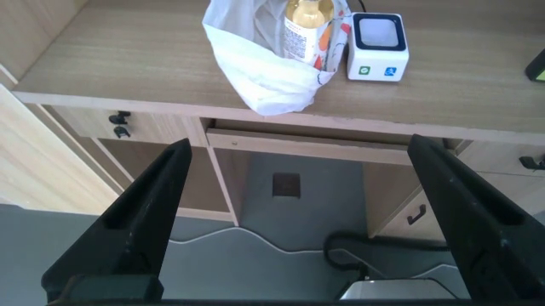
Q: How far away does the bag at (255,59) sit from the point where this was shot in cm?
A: The bag at (255,59) sits 39.9 cm from the camera.
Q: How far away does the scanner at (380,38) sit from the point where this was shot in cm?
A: The scanner at (380,38) sits 47.0 cm from the camera.
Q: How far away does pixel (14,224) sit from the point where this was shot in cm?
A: Pixel (14,224) sits 108.4 cm from the camera.
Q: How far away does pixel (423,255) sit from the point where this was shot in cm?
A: Pixel (423,255) sits 101.2 cm from the camera.
